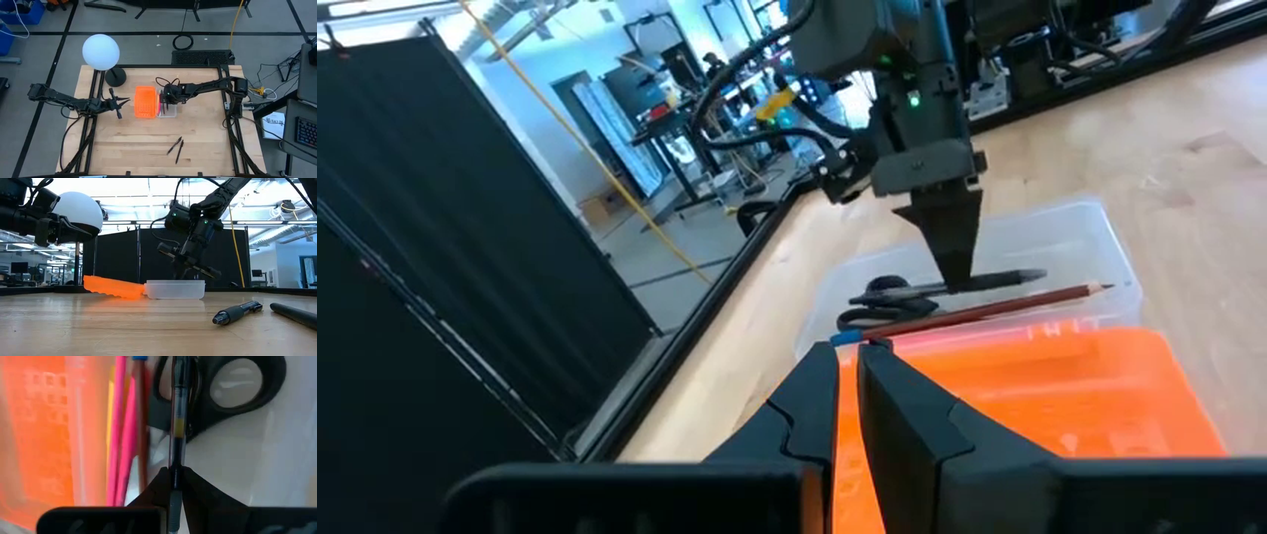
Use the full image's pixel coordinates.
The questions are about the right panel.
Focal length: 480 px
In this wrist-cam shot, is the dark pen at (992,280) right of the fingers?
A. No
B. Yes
B.
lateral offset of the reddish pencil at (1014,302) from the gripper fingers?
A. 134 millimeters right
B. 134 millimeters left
A.
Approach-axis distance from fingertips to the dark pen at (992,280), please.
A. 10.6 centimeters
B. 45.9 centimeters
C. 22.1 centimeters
C.
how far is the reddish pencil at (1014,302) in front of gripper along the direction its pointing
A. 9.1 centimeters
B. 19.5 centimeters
B.
